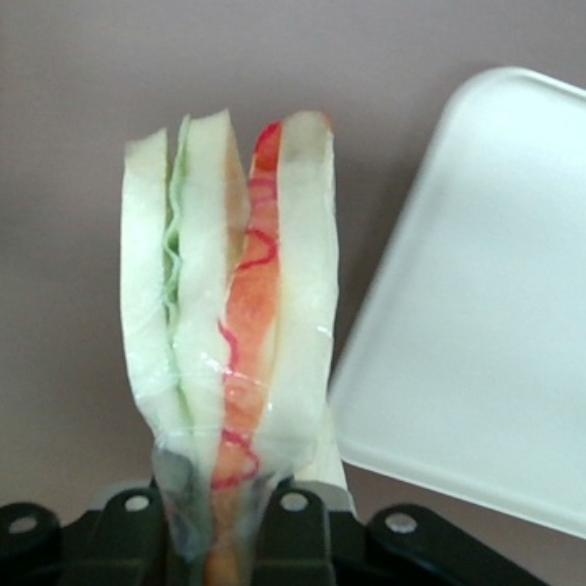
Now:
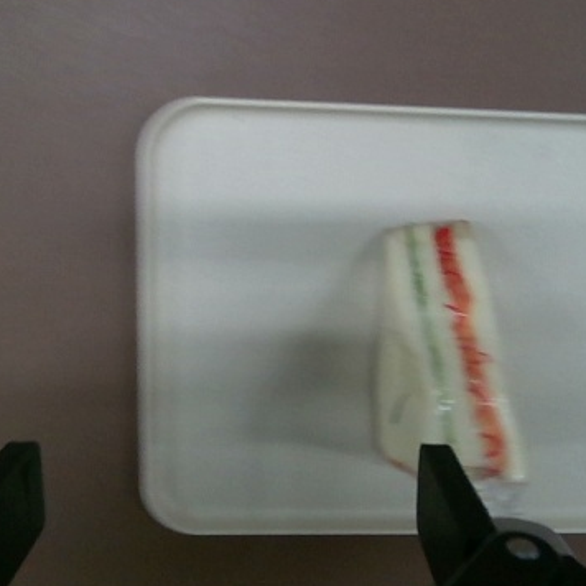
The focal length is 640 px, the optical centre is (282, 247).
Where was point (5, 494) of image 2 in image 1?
on the gripper
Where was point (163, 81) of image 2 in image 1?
[497, 41]
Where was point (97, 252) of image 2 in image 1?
[363, 187]
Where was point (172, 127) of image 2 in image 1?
[487, 90]
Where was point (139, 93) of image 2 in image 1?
[468, 45]
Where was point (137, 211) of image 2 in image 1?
[417, 160]
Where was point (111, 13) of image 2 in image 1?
out of view
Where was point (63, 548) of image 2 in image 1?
hidden
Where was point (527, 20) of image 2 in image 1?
out of view
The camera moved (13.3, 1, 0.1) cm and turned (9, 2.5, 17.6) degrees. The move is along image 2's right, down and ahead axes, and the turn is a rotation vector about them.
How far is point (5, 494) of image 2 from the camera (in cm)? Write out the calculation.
Match in image 1: it moves with the camera, so can't triangulate
Estimated depth ≈ 12.8 cm
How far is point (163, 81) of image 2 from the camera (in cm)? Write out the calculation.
Match in image 1: (497, 41)
Lens distortion: small
Corrected for the turn = (497, 41) rotated by (-9, -2.5, -17.6) degrees = (405, 100)
Disparity in x = 405 − 163 = 242 px
Pixels from centre = 405 − 282 = 123 px
Depth = (focal length × move right − pixels from centre × move ahead) ÷ disparity = (640 × 13.3 − 123 × 0.1) ÷ 242 = (8512 − 12.3) ÷ 242 = 8499.7 ÷ 242 = 35.1 cm
